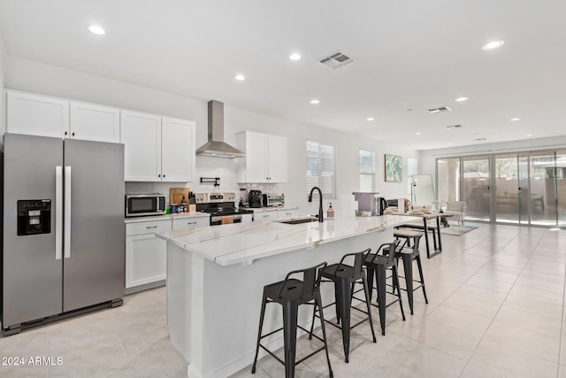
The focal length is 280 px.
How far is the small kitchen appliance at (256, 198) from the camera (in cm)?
518.4
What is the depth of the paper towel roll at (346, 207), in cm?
332.8
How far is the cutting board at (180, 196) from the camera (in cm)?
427.3
